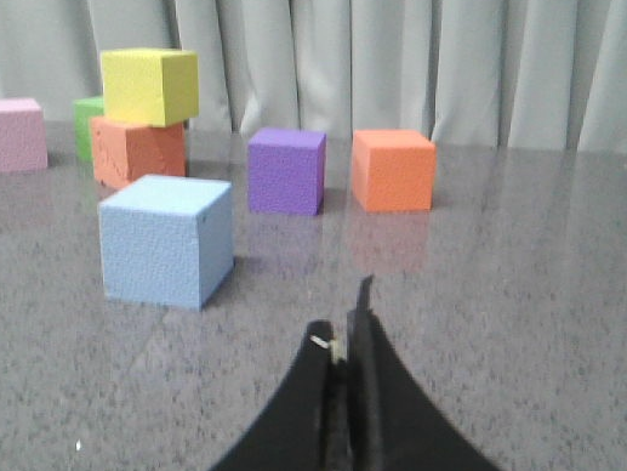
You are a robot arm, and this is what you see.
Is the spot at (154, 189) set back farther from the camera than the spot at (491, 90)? No.
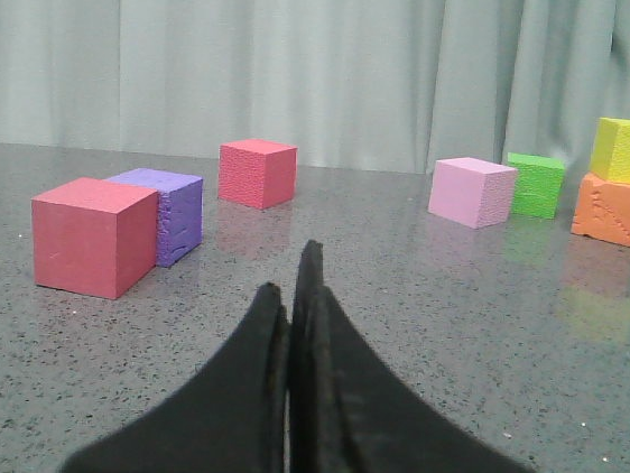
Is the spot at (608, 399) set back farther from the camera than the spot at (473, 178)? No.
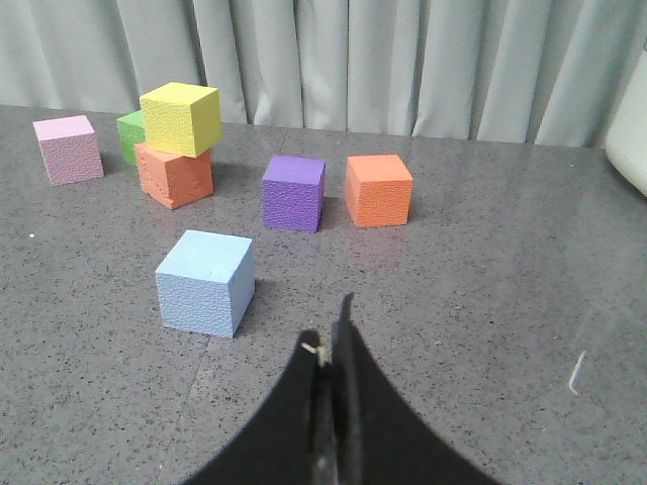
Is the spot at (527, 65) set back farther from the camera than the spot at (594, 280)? Yes.
